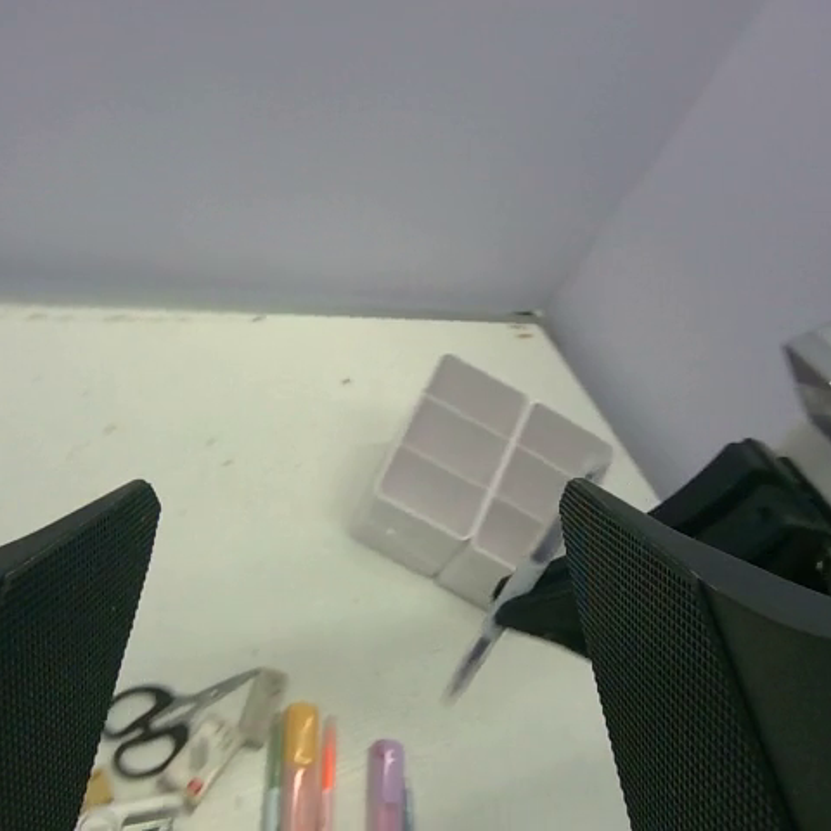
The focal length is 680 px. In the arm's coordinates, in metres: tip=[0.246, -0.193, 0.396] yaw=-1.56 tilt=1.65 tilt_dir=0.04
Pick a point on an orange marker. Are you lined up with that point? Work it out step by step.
Orange marker: at (296, 762)
Where the gripper would land if it went straight down: below the image
Gap right in the image ~ 0.089 m
Gap up in the image ~ 0.087 m
Image right, in the arm's axes = (cos(yaw), sin(yaw)) = (cos(-1.56), sin(-1.56)) = (0.011, -1.000)
Image up, in the arm's axes = (-sin(yaw), cos(yaw)) = (1.000, 0.011)
Move = gap right * image right + gap up * image up = 0.089 * (0.011, -1.000) + 0.087 * (1.000, 0.011) = (0.088, -0.088) m
Goal = tip + move = (0.246, -0.193) + (0.088, -0.088) = (0.334, -0.281) m
Distance to move = sqrt(0.088**2 + (-0.088)**2) = 0.124 m
Lined up (within 0.02 m)? 0.124 >= 0.02, so no
